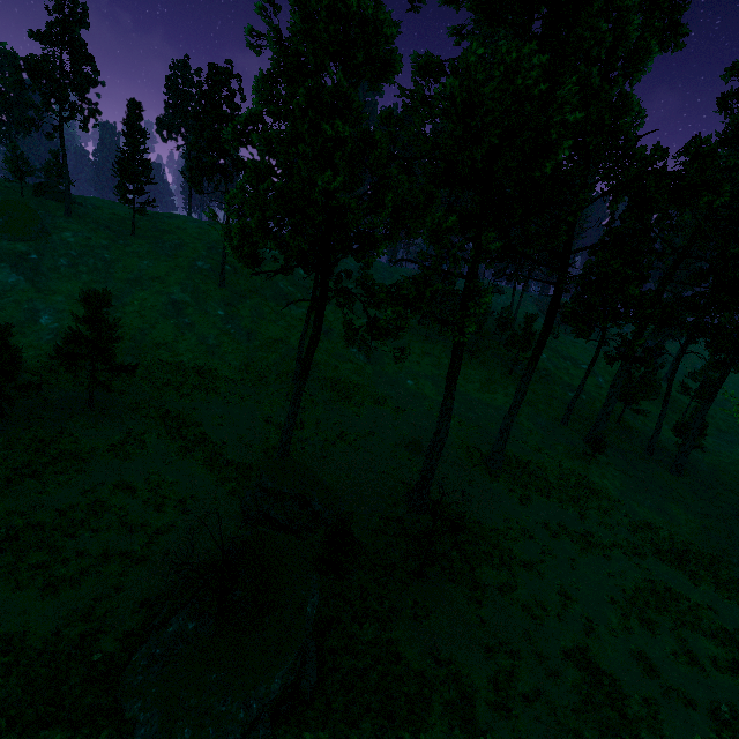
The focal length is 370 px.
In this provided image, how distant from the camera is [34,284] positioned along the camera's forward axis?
36.8 m

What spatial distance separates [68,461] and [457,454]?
2740 centimetres

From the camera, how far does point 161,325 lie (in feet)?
130

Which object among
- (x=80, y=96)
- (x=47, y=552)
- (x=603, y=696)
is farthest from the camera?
(x=80, y=96)

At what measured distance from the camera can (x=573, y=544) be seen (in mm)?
24688

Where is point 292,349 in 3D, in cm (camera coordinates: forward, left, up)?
(4300, 894, 235)

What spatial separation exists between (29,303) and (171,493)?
90.5ft

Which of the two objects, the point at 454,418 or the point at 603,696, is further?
the point at 454,418

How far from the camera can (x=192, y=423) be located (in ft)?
94.6

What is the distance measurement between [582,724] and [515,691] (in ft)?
8.35

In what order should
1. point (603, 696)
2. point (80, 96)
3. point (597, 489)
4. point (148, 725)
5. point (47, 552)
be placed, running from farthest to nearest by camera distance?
point (80, 96) > point (597, 489) > point (47, 552) > point (603, 696) > point (148, 725)

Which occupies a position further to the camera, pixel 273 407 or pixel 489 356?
pixel 489 356

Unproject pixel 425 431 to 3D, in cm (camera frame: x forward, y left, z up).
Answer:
(3453, -523, -577)

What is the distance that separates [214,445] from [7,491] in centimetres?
1072

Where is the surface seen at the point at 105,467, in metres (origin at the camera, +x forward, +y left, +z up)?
(22.16, 15.82, -5.85)

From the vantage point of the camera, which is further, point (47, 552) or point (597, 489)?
point (597, 489)

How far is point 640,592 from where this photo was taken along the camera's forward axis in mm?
21484

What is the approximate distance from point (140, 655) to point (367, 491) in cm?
1502

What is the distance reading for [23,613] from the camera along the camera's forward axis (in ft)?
47.6

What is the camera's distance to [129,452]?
2378 cm

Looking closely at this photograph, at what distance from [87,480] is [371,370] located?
29607 mm

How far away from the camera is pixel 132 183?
4888 cm

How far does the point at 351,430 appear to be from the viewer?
1275 inches
